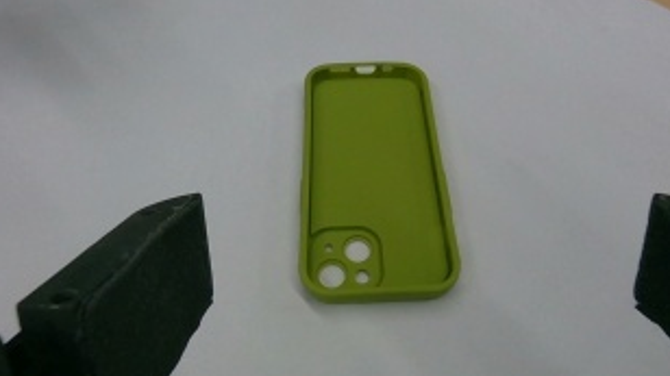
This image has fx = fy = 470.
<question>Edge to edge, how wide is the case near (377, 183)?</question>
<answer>77 millimeters</answer>
